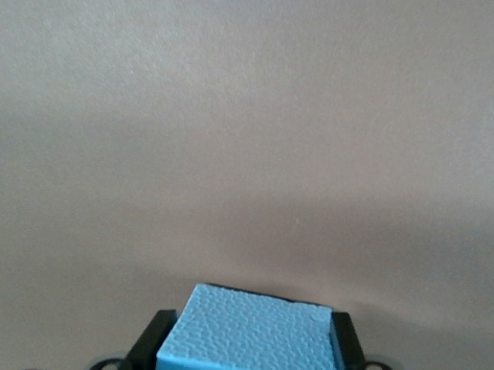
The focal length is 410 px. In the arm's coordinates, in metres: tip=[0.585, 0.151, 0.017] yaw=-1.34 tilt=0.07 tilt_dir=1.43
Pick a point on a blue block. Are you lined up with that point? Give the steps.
Blue block: at (245, 363)
Spot straight below the gripper: (255, 331)
Offset right in the picture ≈ 0.002 m
Offset up in the picture ≈ 0.008 m, after correcting for the viewing angle (in raw pixels, the point is below the landing spot)
Picture right, in the arm's axes = (cos(yaw), sin(yaw)) = (cos(-1.34), sin(-1.34)) = (0.229, -0.973)
Picture up, in the arm's axes = (-sin(yaw), cos(yaw)) = (0.973, 0.229)
Move = offset right * picture right + offset up * picture up = 0.002 * (0.229, -0.973) + 0.008 * (0.973, 0.229) = (0.008, 0.000) m
Target = tip + move = (0.585, 0.151) + (0.008, 0.000) = (0.593, 0.151) m
Distance to move = sqrt(0.008^2 + 0.000^2) = 0.008 m
Lined up (within 0.02 m)? 0.008 < 0.02, so yes
